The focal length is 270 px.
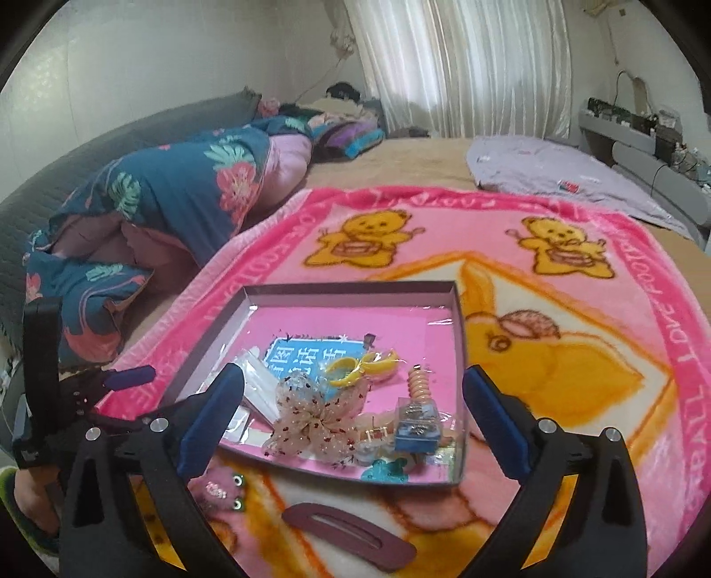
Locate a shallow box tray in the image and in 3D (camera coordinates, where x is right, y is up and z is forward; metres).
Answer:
(459, 320), at (0.112, -0.030, 0.272)

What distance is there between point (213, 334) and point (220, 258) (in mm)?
230

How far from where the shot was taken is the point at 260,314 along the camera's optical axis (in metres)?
0.39

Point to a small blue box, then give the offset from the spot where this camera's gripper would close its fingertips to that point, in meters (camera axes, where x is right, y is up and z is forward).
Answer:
(418,427), offset (0.043, -0.054, 0.035)

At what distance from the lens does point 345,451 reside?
0.18 m

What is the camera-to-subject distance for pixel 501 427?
0.07 metres

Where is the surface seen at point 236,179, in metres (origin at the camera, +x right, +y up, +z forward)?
(-0.256, 0.247, 0.523)

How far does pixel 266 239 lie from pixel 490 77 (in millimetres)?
2500

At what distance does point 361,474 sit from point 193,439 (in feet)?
0.56

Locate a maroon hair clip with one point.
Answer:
(347, 531)

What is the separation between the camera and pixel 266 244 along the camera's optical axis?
558 millimetres

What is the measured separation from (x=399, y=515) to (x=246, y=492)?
13.3 centimetres

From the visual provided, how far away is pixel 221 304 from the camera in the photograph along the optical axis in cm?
42.9

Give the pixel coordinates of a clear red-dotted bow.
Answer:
(311, 414)

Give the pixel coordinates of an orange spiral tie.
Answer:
(419, 385)

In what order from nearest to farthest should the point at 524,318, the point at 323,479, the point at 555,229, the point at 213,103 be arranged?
the point at 323,479 → the point at 524,318 → the point at 555,229 → the point at 213,103

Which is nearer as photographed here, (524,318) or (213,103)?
(524,318)

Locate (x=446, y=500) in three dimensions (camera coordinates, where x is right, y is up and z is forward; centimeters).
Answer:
(7.3, -16.4, 15.8)

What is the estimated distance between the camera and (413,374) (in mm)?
240

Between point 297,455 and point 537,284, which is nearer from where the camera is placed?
point 297,455

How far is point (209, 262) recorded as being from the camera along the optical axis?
19.37 inches

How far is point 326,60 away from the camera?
6.439 feet

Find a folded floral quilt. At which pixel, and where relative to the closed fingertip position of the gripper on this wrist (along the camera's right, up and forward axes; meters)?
[178, 196], offset (-0.339, 0.222, 0.296)
